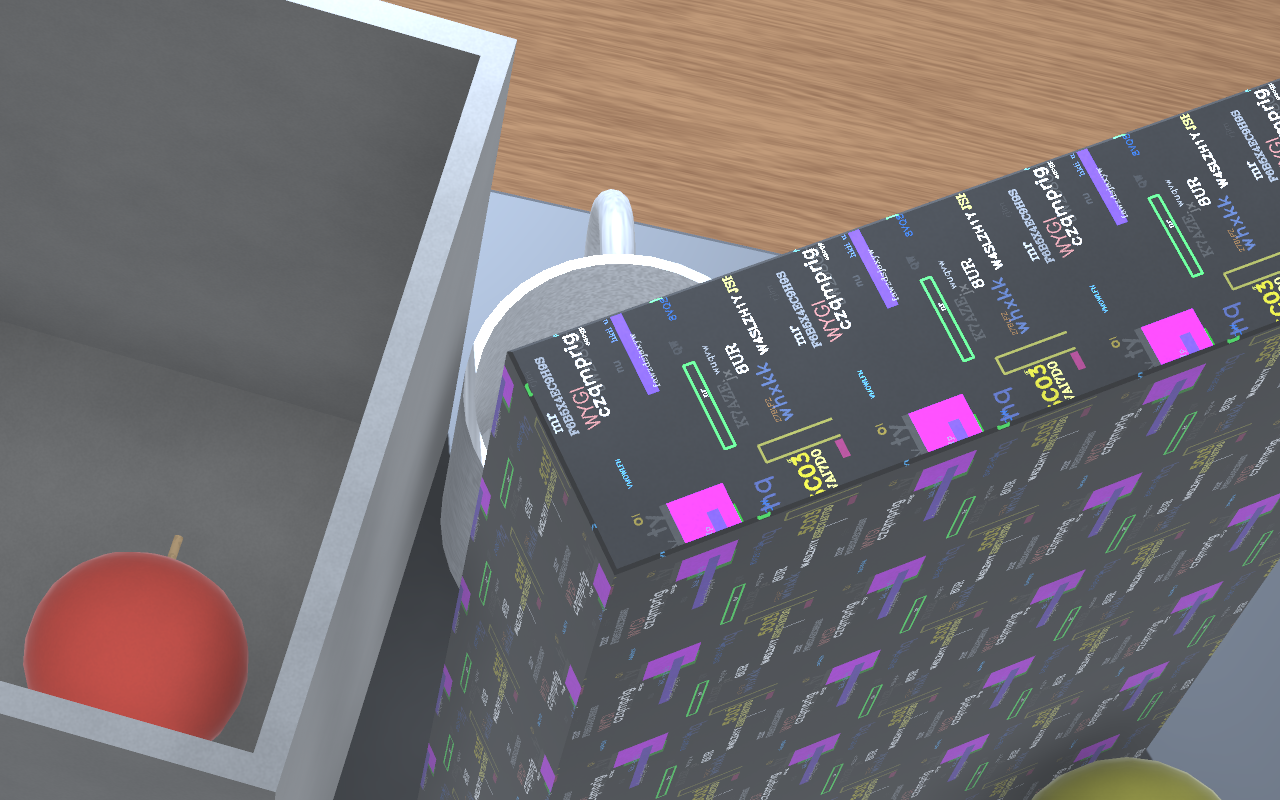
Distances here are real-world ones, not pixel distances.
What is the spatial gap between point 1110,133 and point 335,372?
1.050 meters

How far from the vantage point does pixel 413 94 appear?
35.52 inches

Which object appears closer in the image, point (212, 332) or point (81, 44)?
point (81, 44)

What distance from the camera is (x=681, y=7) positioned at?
2030 millimetres

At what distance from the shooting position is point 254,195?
0.968 metres

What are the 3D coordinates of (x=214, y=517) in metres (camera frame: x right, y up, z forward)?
(-0.122, -0.034, 1.054)

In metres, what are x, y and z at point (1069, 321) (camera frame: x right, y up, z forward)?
(0.088, 0.016, 0.755)

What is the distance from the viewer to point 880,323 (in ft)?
2.458

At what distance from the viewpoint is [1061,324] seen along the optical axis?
0.754m

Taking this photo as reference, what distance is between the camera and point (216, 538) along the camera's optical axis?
1.051 m

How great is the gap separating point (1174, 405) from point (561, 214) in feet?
1.210

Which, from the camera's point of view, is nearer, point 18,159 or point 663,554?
point 663,554

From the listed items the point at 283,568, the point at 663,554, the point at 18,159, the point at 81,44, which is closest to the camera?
the point at 663,554

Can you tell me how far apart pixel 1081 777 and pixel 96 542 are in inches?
11.28

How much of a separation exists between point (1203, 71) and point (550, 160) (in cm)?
37.6

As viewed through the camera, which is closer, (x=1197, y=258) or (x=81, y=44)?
(x=1197, y=258)

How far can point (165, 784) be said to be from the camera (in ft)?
2.641

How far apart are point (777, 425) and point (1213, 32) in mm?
1379

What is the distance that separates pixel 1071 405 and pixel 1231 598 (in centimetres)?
21.0

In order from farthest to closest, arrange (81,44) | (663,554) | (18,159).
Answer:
(18,159), (81,44), (663,554)

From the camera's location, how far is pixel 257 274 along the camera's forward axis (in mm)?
1007

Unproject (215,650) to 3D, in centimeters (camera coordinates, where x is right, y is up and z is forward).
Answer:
(-11.4, -6.7, 98.1)

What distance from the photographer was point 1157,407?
77.4cm
